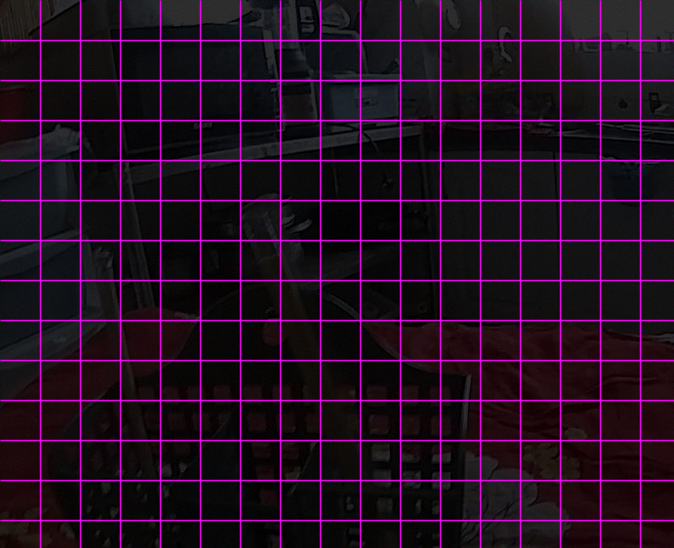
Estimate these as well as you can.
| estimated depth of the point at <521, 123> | 185 cm |
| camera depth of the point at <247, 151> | 132 cm |
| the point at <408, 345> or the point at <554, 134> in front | the point at <408, 345> |
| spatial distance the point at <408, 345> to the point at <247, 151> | 83 cm |
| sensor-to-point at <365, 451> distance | 27 cm |
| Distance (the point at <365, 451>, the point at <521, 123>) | 177 cm |
